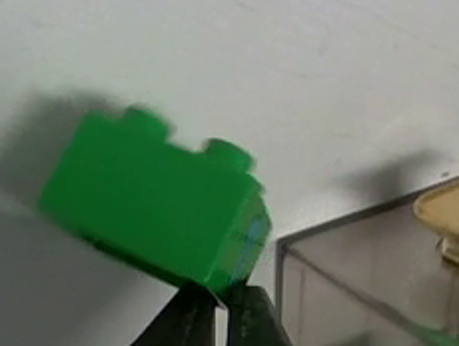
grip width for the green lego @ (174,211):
22 mm
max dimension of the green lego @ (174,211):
40 mm
